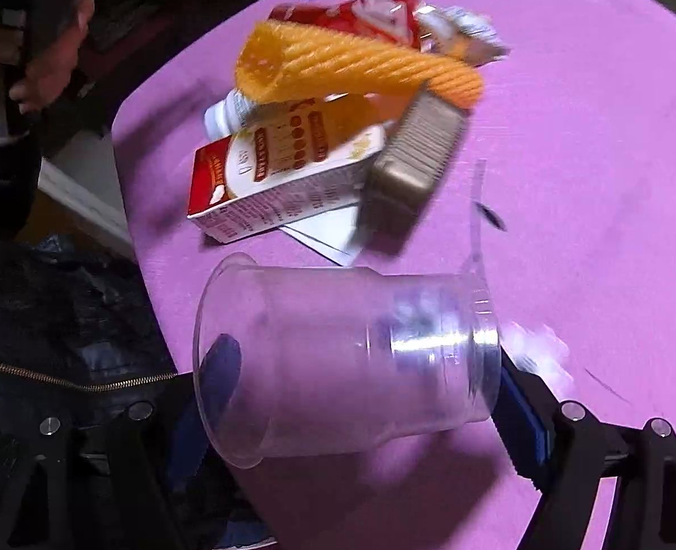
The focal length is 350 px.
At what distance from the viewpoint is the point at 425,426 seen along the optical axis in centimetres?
9.1

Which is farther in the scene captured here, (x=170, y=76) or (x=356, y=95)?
(x=170, y=76)

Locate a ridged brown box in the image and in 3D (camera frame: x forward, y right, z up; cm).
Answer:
(414, 151), at (12.8, 3.0, 4.8)

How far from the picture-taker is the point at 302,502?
0.151 meters

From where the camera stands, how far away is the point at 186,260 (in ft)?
0.709

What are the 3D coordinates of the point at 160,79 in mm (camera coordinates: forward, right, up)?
(318, -209, 221)

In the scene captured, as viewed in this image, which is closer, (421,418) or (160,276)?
(421,418)

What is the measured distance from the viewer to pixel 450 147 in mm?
133

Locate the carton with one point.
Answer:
(287, 167)

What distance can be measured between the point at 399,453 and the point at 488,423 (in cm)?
4.4

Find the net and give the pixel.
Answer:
(355, 63)

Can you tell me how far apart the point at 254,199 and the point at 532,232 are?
0.148 meters

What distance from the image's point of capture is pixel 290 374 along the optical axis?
8.1cm

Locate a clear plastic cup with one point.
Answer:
[343, 359]

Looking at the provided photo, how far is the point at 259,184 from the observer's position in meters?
0.173

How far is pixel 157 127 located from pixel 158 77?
0.108 m

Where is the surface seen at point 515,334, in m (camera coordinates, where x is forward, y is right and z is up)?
(0.150, 0.085, -0.030)

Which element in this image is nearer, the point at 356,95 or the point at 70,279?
the point at 356,95

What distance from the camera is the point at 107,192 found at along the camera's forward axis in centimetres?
136.1

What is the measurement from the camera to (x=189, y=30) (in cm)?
109.9

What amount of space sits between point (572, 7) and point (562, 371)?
12.99 inches
